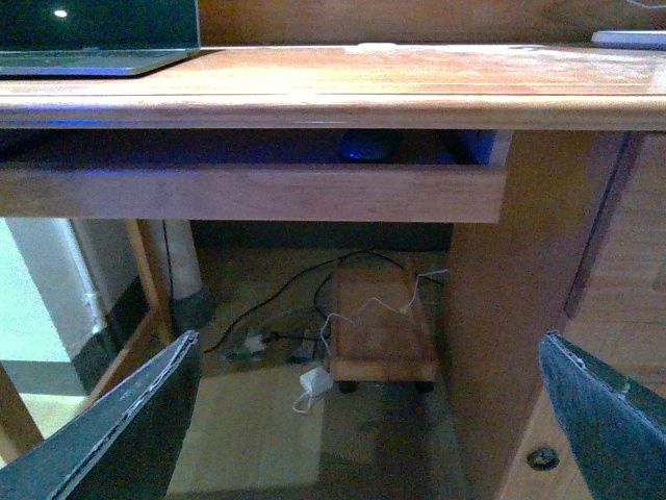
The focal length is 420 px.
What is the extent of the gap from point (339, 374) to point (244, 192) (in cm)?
71.2

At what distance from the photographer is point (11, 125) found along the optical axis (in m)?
0.338

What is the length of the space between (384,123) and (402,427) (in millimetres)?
796

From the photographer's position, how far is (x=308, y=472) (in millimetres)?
856

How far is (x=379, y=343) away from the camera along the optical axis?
40.87 inches

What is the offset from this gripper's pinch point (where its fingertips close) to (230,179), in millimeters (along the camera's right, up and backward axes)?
(-101, 91, -274)

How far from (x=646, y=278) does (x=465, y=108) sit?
0.268 meters

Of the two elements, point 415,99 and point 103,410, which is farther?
point 415,99

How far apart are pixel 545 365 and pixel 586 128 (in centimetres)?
29.0

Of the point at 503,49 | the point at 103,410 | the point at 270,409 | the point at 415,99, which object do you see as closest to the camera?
the point at 103,410

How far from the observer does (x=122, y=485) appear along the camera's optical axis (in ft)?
0.231

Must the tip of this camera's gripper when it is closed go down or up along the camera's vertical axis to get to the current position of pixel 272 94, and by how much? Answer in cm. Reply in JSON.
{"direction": "up", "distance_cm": 15.2}

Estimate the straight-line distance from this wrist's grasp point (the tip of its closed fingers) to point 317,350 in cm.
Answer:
107.2

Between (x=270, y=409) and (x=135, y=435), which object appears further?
(x=270, y=409)

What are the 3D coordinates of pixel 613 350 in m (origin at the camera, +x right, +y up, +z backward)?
(0.313, -0.107, -0.458)

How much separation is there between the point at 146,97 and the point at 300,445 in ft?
2.600

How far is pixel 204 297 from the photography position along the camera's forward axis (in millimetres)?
1240

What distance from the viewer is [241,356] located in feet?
3.691

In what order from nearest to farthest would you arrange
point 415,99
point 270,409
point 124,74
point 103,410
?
point 103,410
point 415,99
point 124,74
point 270,409

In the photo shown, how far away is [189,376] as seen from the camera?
94mm

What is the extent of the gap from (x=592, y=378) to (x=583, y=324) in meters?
0.426

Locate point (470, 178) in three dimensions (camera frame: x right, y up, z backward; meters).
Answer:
(0.121, 0.067, -0.364)

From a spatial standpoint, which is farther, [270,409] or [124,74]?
[270,409]

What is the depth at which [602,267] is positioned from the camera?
41.0 cm

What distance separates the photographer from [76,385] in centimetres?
92.8

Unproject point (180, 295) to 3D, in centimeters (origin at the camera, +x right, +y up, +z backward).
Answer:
(-44.0, -11.6, -119.2)

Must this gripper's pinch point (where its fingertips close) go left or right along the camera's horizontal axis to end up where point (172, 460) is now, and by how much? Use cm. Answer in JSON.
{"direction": "left", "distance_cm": 4.2}
